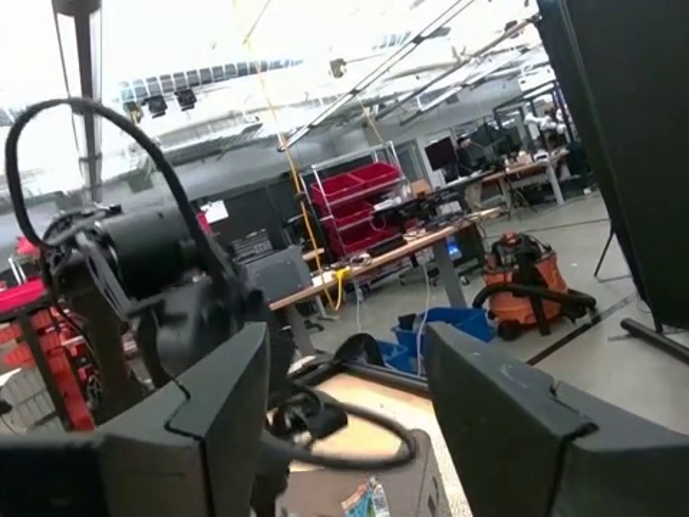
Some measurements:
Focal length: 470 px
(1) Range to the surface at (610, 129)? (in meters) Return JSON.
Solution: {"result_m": 2.16}
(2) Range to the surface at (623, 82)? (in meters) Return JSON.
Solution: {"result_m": 1.99}
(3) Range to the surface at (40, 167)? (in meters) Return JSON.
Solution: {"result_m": 4.55}
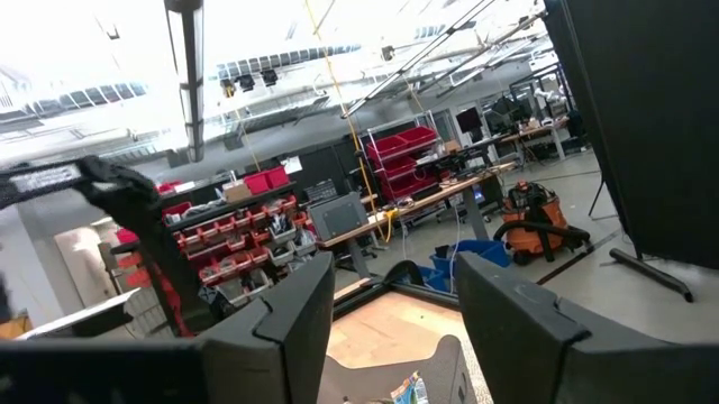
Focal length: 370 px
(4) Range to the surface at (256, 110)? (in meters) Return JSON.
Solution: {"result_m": 5.15}
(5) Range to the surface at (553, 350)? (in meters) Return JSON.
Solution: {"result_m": 0.06}
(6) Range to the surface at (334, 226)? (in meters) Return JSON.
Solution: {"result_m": 2.51}
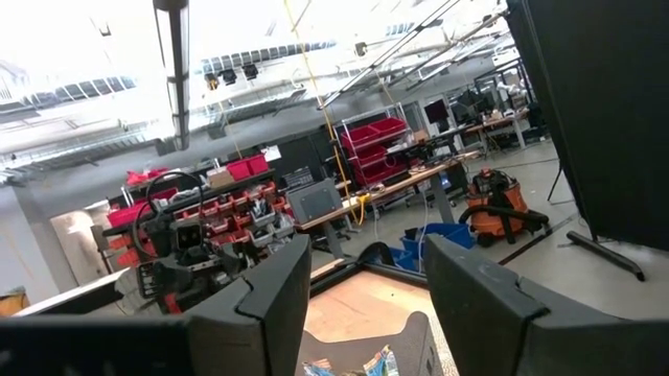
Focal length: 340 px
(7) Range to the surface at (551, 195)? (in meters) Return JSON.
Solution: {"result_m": 3.55}
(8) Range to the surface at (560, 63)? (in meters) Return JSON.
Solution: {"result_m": 1.94}
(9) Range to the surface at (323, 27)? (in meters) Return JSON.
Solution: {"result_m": 4.74}
